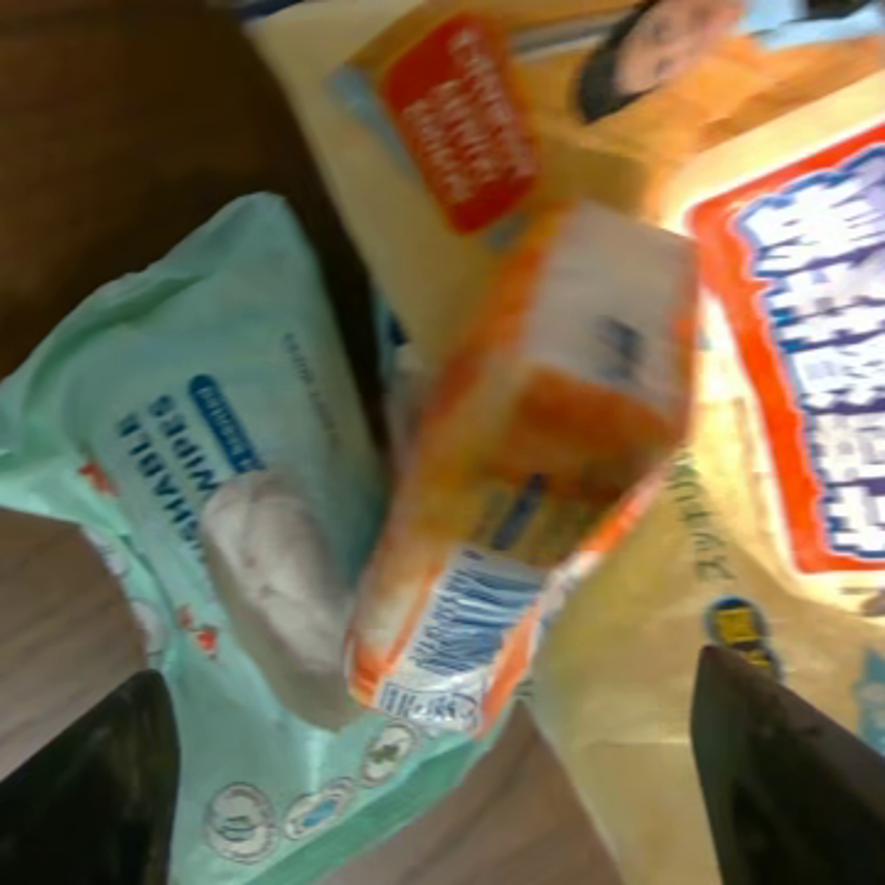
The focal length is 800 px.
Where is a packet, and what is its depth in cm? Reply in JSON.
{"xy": [180, 433], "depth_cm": 12.6}
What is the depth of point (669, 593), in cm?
16.7
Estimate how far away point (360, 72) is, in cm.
11.7
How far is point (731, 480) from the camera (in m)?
0.167
